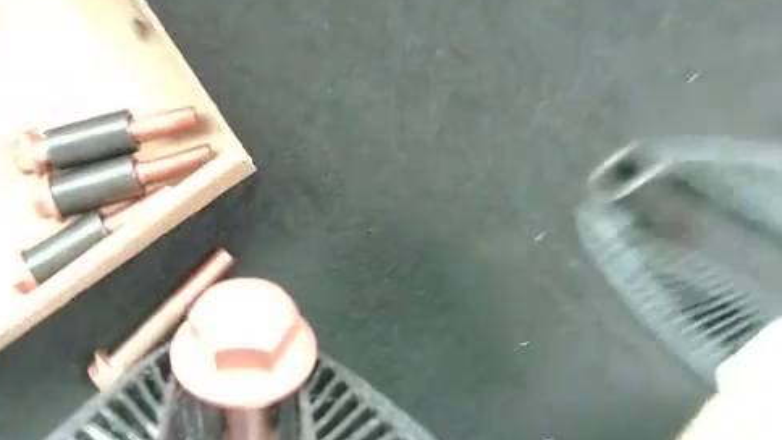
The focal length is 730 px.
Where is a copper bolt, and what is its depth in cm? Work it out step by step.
Location: (220, 262)
Edge pixels: (90, 380), (230, 255)
Size in the image = sqrt((230 - 90)**2 + (380 - 255)**2) = 188 px
True size ~ 7.8 cm
Depth = focal length * true size / size in the image = 730 * 7.8 / 188 = 30.3 cm
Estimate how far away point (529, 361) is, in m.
0.300
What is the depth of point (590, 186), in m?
0.304
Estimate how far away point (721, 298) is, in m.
0.192
